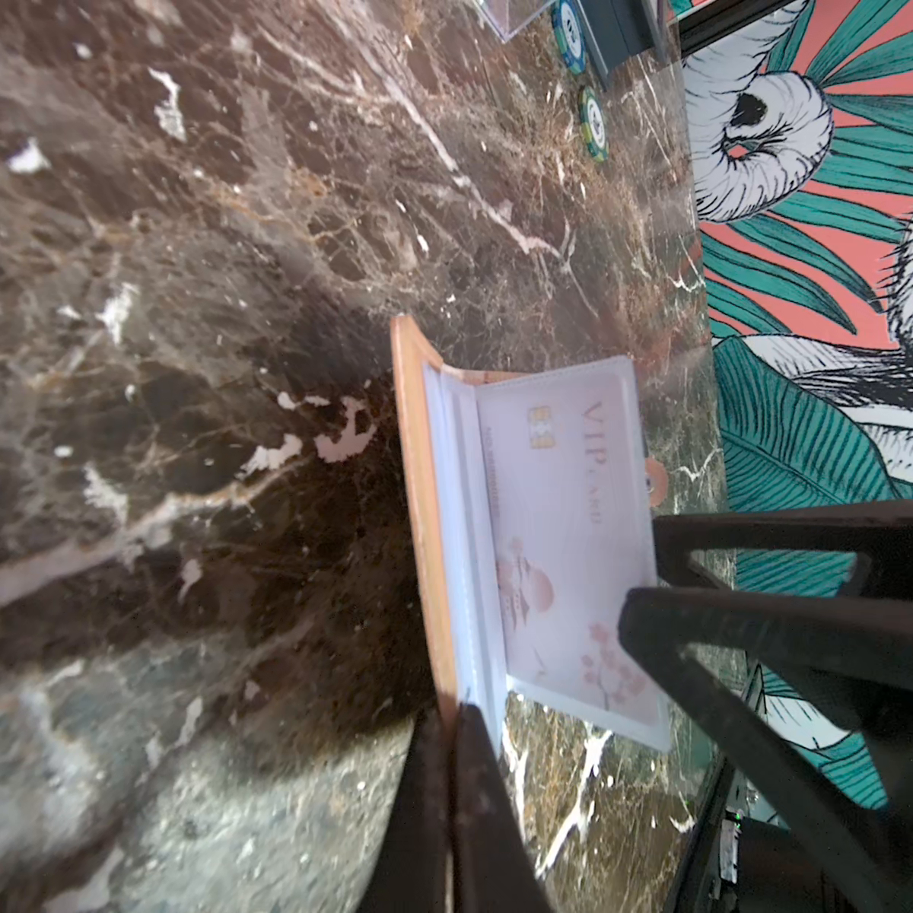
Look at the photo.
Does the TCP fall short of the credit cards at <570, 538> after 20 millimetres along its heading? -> yes
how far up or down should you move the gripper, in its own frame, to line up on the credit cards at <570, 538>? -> 8 millimetres up
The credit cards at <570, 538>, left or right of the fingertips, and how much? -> 33 millimetres to the right
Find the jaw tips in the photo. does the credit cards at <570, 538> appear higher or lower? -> higher
